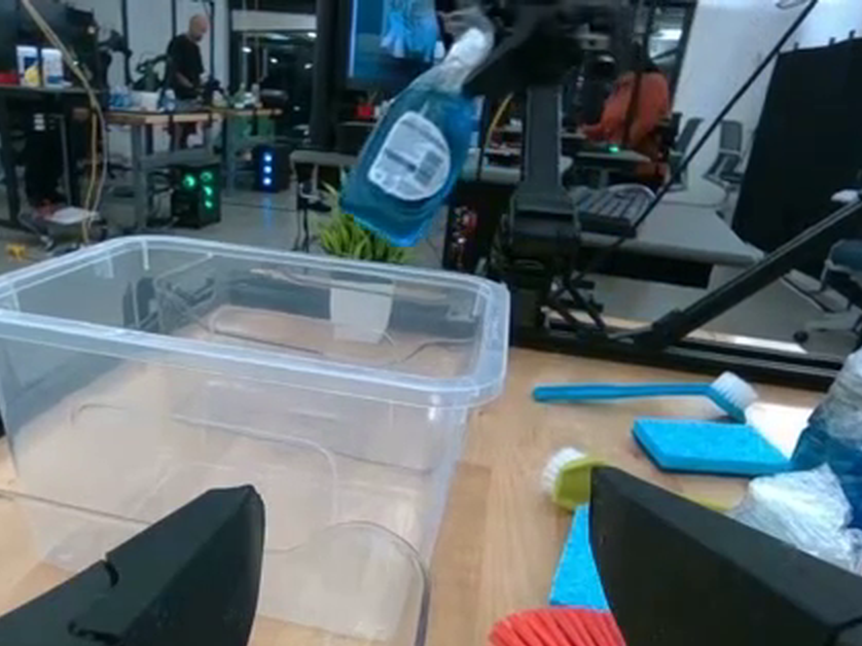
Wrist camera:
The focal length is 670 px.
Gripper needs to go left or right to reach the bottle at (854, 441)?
right
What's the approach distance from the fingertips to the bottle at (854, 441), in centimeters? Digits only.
18
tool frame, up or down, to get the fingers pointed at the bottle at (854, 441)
down
